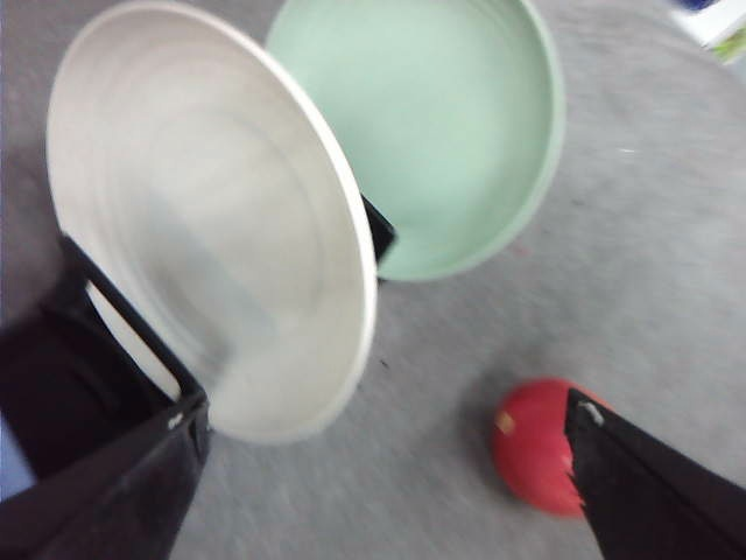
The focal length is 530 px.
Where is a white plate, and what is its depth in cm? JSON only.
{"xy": [203, 181], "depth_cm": 27.4}
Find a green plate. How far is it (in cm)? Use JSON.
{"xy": [438, 96], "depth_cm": 34.6}
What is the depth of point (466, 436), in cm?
36.3
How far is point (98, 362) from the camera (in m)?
0.301
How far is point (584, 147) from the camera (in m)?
0.527
